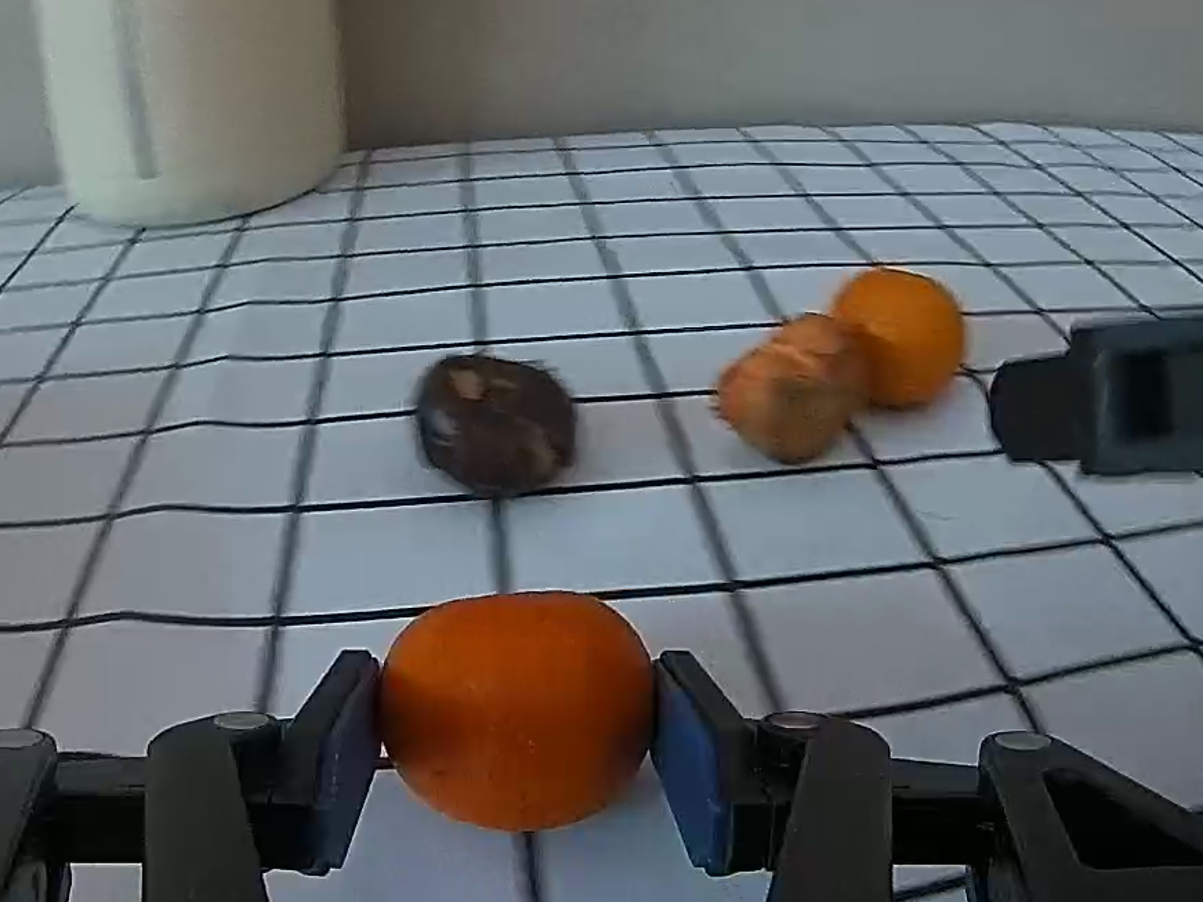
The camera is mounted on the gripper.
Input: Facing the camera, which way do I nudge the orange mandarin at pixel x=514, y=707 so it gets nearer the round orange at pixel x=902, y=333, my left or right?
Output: Left
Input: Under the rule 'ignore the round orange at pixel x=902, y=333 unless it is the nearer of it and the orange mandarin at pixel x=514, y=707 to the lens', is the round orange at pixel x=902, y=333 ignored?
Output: Yes
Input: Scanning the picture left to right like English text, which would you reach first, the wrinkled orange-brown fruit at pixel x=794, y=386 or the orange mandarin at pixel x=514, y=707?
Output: The orange mandarin
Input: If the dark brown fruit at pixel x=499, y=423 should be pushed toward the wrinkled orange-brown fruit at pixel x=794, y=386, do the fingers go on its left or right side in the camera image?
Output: Left
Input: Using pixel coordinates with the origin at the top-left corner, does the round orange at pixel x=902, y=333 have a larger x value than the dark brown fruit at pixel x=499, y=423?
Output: Yes
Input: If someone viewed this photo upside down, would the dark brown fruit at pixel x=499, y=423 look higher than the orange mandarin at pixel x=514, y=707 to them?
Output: No
